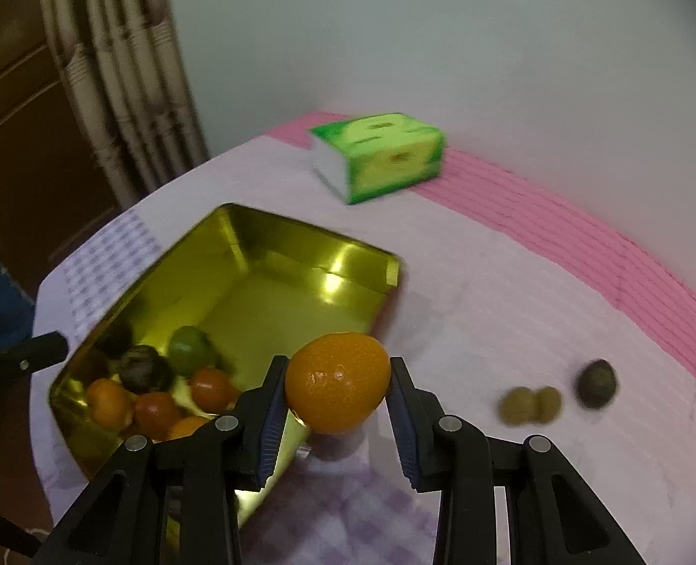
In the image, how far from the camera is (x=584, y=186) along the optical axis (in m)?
0.299

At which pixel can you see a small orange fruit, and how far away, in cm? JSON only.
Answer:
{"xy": [338, 389], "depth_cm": 9.3}

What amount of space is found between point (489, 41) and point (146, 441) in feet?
1.535

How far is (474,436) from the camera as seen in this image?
68 mm

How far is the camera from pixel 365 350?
103 mm

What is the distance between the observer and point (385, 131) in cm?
30.7

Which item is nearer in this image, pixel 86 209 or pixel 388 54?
pixel 388 54

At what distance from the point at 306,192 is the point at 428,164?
0.147 meters

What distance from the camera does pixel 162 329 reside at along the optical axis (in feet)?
0.738

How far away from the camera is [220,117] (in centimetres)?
83.0

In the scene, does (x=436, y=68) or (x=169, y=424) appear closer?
(x=169, y=424)

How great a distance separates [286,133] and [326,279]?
0.347 meters

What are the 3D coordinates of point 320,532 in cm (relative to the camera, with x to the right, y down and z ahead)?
(-1.4, 14.2, 13.3)

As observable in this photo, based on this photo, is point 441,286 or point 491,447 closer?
point 491,447

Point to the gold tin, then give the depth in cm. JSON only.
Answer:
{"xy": [376, 266], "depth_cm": 21.8}

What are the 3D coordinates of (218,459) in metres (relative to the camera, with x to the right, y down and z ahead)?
(-0.030, 0.041, 0.059)

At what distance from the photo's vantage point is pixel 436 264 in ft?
0.866

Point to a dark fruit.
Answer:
(596, 384)

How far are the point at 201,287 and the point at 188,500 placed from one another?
233 mm

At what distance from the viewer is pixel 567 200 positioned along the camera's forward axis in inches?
12.86
